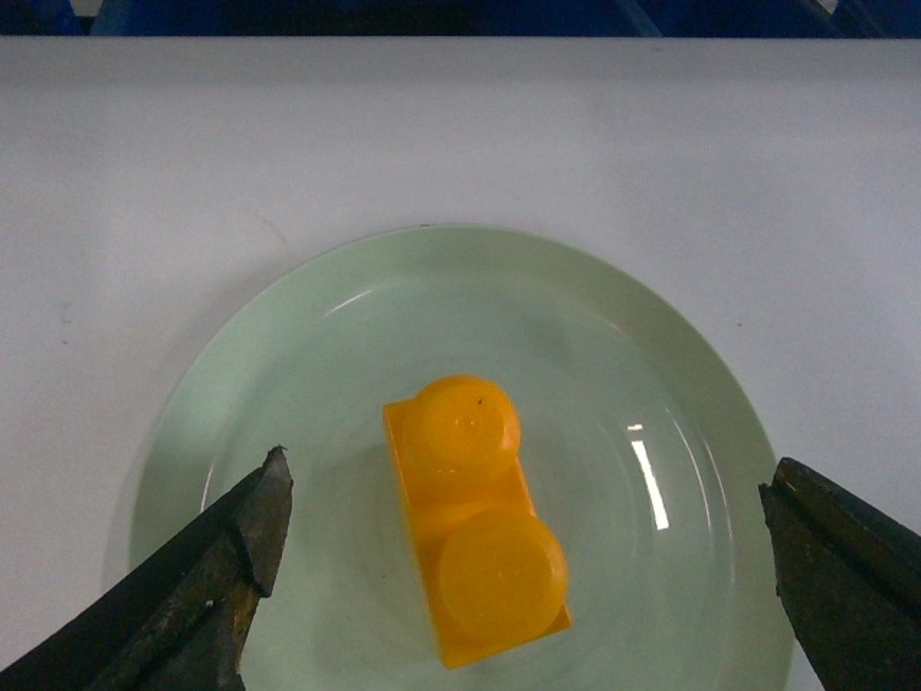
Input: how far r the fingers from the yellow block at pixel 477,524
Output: It's 26mm.
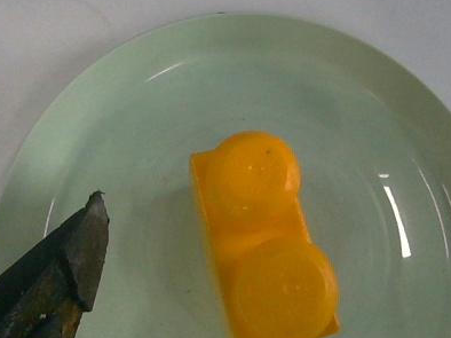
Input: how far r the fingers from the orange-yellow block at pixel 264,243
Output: It's 28mm.
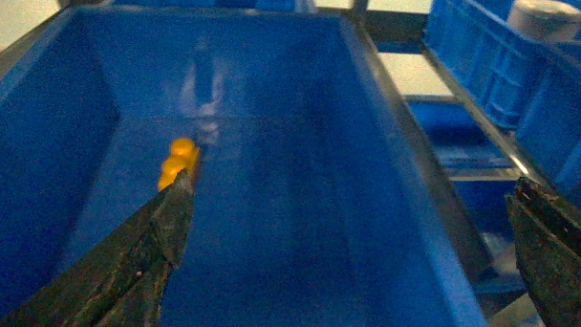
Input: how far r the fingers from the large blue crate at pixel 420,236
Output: It's 181mm.
